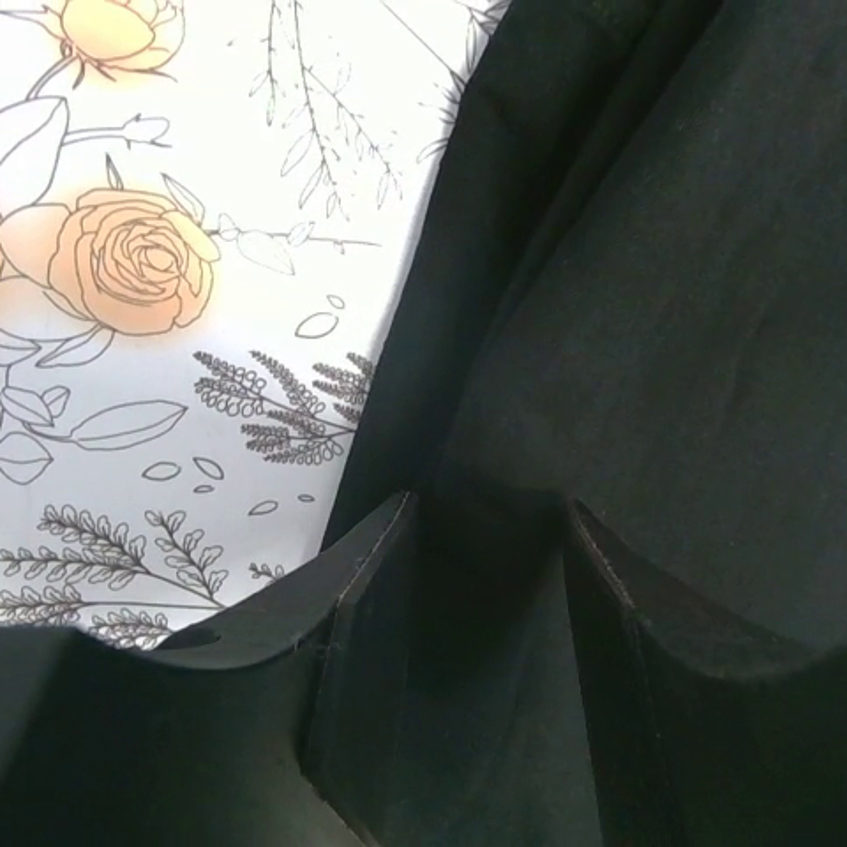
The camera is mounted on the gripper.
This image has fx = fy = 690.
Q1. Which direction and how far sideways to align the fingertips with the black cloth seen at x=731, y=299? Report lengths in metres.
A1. Right by 0.061 m

